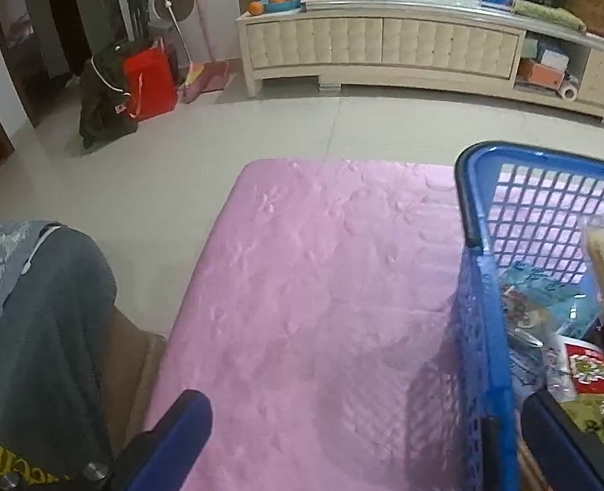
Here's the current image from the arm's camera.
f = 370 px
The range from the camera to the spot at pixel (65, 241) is 45.6 cm.
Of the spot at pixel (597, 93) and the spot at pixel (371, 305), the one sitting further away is the spot at pixel (597, 93).
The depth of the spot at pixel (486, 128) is 117.0 cm.
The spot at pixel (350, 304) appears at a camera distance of 28.4 cm.
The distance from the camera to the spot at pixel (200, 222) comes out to 103.0 cm.
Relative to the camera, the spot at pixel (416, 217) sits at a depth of 33.6 cm.
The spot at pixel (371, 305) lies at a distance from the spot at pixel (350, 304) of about 1.7 cm.
